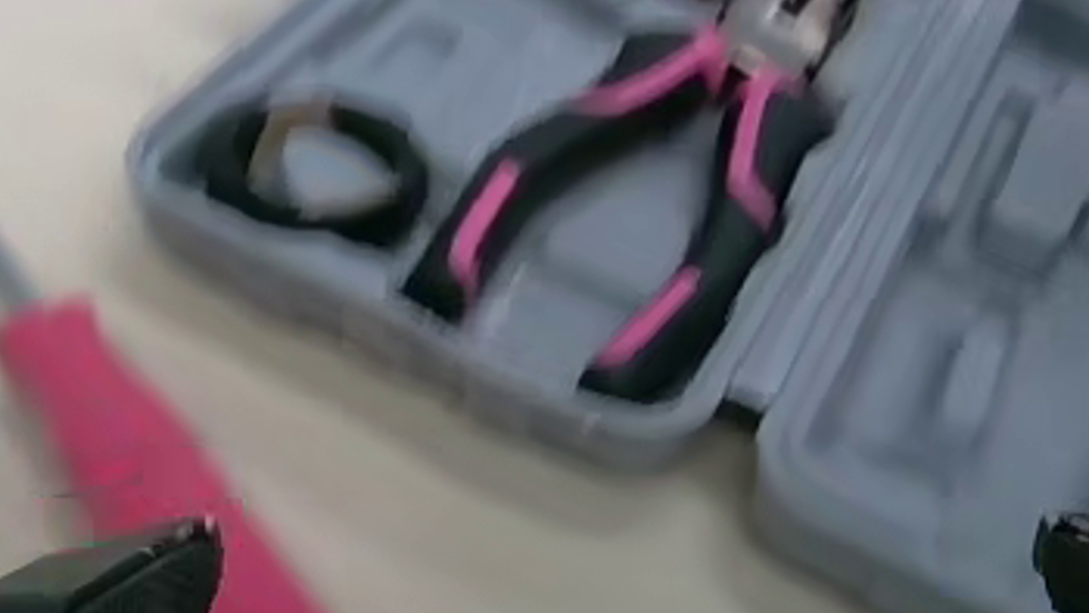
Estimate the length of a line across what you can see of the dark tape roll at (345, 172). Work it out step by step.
Real span ≈ 4.5 cm
Edge pixels: (199, 143), (428, 189)
Span in pixels = sqrt((428 - 199)^2 + (189 - 143)^2) = 234 px
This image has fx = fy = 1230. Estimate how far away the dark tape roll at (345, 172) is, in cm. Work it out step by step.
Depth = focal length * real span / span in pixels = 1230 * 4.5 / 234 = 23.7 cm
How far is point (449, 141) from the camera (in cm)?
25.8
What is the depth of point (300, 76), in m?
0.261
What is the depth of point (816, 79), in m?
0.284
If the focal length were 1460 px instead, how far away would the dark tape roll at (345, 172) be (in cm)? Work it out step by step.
Depth = focal length * real span / span in pixels = 1460 * 4.5 / 234 = 28.1 cm
